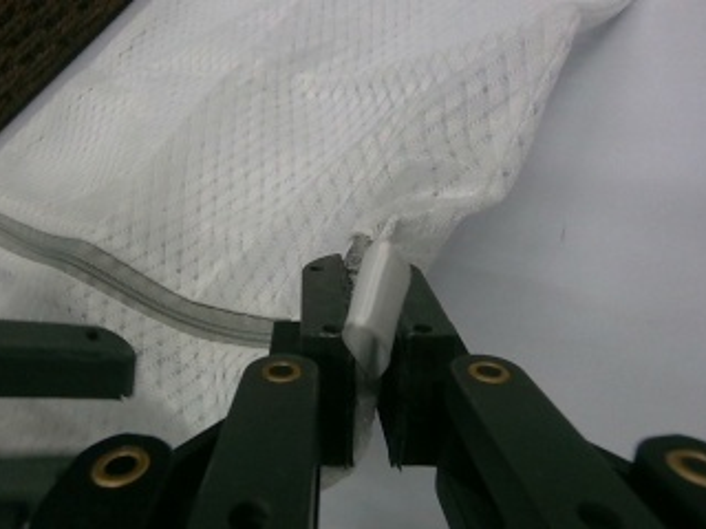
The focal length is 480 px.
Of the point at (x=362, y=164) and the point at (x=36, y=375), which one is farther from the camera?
The point at (x=362, y=164)
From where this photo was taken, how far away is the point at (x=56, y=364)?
Around 89 mm
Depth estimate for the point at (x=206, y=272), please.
Around 166 mm
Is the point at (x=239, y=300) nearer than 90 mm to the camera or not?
No
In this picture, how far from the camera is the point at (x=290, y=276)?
Around 158 mm
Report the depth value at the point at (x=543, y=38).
Around 172 mm
